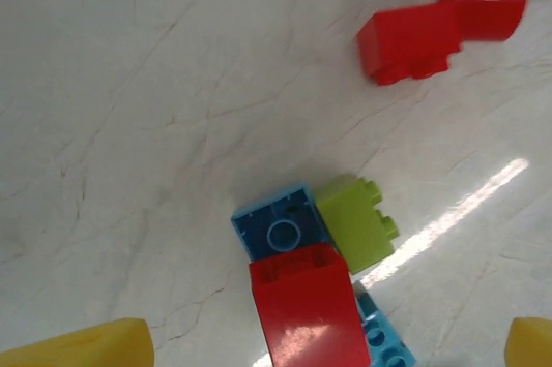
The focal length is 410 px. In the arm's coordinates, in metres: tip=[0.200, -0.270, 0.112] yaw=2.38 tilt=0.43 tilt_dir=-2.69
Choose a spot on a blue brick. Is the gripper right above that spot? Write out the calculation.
Blue brick: at (278, 230)
Spot straight below the gripper: (309, 290)
Offset right in the picture ≈ -0.008 m
Offset up in the picture ≈ 0.014 m
Picture right, in the arm's axes = (cos(yaw), sin(yaw)) = (cos(2.38), sin(2.38)) = (-0.724, 0.690)
Picture up, in the arm's axes = (-sin(yaw), cos(yaw)) = (-0.690, -0.724)
Move = offset right × picture right + offset up × picture up = -0.008 × (-0.724, 0.690) + 0.014 × (-0.690, -0.724) = (-0.004, -0.016) m
Target = tip + move = (0.200, -0.270) + (-0.004, -0.016) = (0.196, -0.286) m
Distance to move = √((-0.004)² + (-0.016)²) = 0.016 m
Lined up (within 0.02 m)? 0.016 < 0.02, so yes
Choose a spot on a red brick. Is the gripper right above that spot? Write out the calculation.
Red brick: at (309, 319)
Spot straight below the gripper: (309, 290)
Offset right in the picture ≈ 0.000 m
Offset up in the picture ≈ -0.010 m
Picture right, in the arm's axes = (cos(yaw), sin(yaw)) = (cos(2.38), sin(2.38)) = (-0.724, 0.690)
Picture up, in the arm's axes = (-sin(yaw), cos(yaw)) = (-0.690, -0.724)
Move = offset right × picture right + offset up × picture up = 0.000 × (-0.724, 0.690) + (-0.010) × (-0.690, -0.724) = (0.007, 0.007) m
Target = tip + move = (0.200, -0.270) + (0.007, 0.007) = (0.207, -0.263) m
Distance to move = √(0.007² + 0.007²) = 0.010 m
Lined up (within 0.02 m)? 0.010 < 0.02, so yes
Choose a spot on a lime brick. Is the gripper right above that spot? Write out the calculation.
Lime brick: at (355, 221)
Spot straight below the gripper: (309, 290)
Offset right in the picture ≈ 0.021 m
Offset up in the picture ≈ 0.019 m
Picture right, in the arm's axes = (cos(yaw), sin(yaw)) = (cos(2.38), sin(2.38)) = (-0.724, 0.690)
Picture up, in the arm's axes = (-sin(yaw), cos(yaw)) = (-0.690, -0.724)
Move = offset right × picture right + offset up × picture up = 0.021 × (-0.724, 0.690) + 0.019 × (-0.690, -0.724) = (-0.028, 0.001) m
Target = tip + move = (0.200, -0.270) + (-0.028, 0.001) = (0.172, -0.269) m
Distance to move = √((-0.028)² + 0.001²) = 0.028 m
Lined up (within 0.02 m)? 0.028 ≥ 0.02, so no
